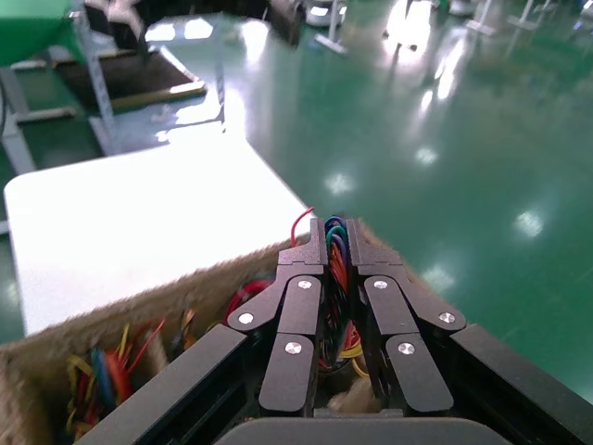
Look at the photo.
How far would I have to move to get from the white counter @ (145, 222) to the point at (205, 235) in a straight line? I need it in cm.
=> About 13.6 centimeters.
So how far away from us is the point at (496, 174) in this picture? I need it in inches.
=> Roughly 89.0 inches from the viewpoint.
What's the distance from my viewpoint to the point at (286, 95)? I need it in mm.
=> The point at (286, 95) sits about 2855 millimeters away.
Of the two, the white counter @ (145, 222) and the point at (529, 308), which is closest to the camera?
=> The white counter @ (145, 222), I think.
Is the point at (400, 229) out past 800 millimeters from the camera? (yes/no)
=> Yes.
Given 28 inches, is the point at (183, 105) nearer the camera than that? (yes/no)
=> No.
